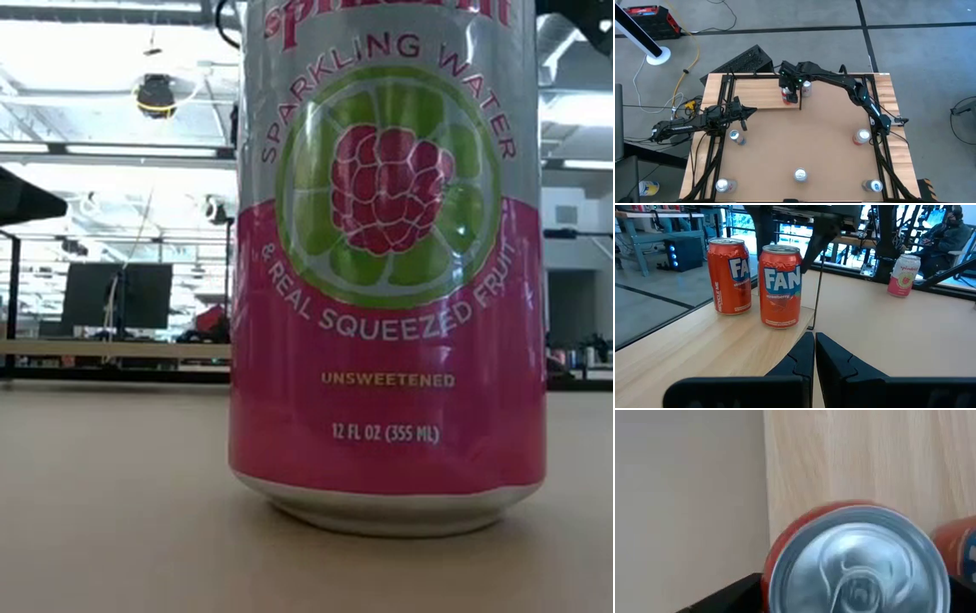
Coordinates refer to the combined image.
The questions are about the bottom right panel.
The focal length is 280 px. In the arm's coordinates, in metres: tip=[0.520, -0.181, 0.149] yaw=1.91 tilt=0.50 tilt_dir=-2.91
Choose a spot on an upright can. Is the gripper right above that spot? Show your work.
Upright can: pixel (854, 593)
Spot straight below the gripper: (855, 586)
Gap right in the image ≈ -0.004 m
Gap up in the image ≈ -0.002 m
Image right, in the arm's axes = (cos(yaw), sin(yaw)) = (cos(1.91), sin(1.91)) = (-0.333, 0.943)
Image up, in the arm's axes = (-sin(yaw), cos(yaw)) = (-0.943, -0.333)
Move = gap right · image right + gap up · image up = -0.004 · (-0.333, 0.943) + (-0.002) · (-0.943, -0.333) = (0.003, -0.003) m
Goal = tip + move = (0.520, -0.181) + (0.003, -0.003) = (0.523, -0.184) m
Length of the move = √(0.003² + (-0.003)²) = 0.004 m
Lined up (within 0.02 m)? 0.004 < 0.02, so yes
